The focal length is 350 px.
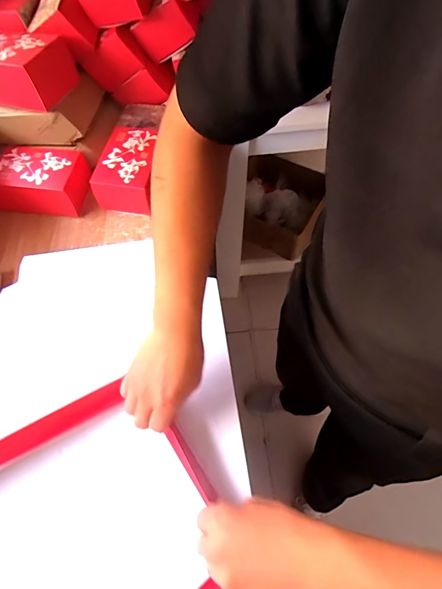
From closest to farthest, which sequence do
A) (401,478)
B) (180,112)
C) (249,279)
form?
1. (180,112)
2. (401,478)
3. (249,279)

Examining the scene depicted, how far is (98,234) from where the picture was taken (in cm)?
56.5

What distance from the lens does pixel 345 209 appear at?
260mm

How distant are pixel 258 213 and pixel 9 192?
834mm

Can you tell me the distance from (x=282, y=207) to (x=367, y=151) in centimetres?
103.7

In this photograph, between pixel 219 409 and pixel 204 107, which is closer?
pixel 204 107

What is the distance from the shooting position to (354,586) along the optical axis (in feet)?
0.850

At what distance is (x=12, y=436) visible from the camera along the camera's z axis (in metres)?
0.371

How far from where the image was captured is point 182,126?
11.64 inches

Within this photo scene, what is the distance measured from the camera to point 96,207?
60.4 centimetres

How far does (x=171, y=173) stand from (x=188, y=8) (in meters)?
0.384

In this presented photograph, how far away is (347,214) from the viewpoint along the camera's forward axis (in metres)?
0.261

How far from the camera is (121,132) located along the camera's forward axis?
57.0cm

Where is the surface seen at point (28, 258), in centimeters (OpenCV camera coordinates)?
(-29.1, -5.5, 51.0)

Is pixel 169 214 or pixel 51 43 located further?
pixel 51 43

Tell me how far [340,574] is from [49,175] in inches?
23.05

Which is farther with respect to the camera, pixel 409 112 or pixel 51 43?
pixel 51 43

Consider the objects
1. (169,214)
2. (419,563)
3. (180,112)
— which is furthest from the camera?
(169,214)

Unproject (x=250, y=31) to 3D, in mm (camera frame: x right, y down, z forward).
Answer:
(19, -171, 220)

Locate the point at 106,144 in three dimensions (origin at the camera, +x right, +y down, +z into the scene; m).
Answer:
(-0.189, -0.248, 0.556)

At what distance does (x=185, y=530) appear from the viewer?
37.6 cm

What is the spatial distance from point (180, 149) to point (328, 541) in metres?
0.338

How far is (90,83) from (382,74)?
0.520m
